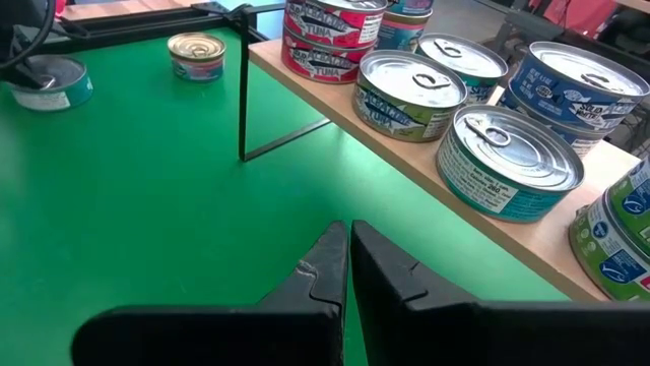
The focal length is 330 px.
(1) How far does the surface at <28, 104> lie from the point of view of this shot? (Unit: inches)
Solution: About 16.0 inches
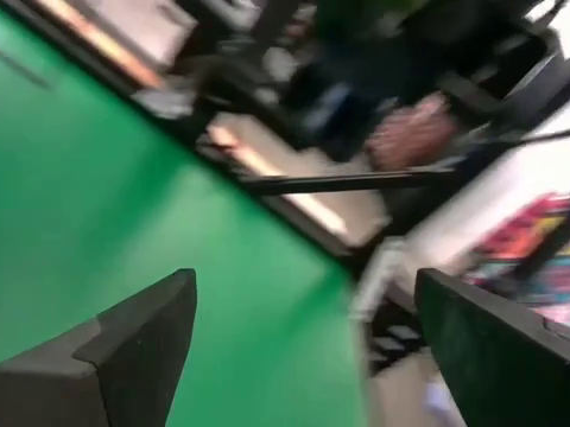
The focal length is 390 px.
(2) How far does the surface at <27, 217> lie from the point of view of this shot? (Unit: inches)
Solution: About 12.2 inches
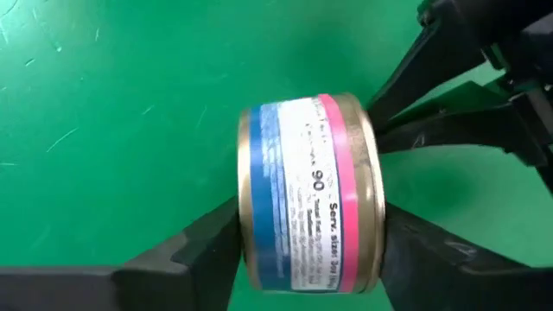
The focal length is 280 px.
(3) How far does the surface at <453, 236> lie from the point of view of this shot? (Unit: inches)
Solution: About 2.8 inches
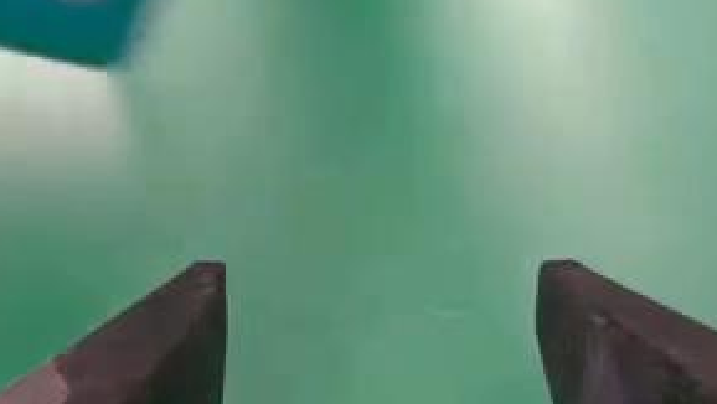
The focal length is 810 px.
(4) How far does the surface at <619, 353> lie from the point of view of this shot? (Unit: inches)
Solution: About 3.4 inches
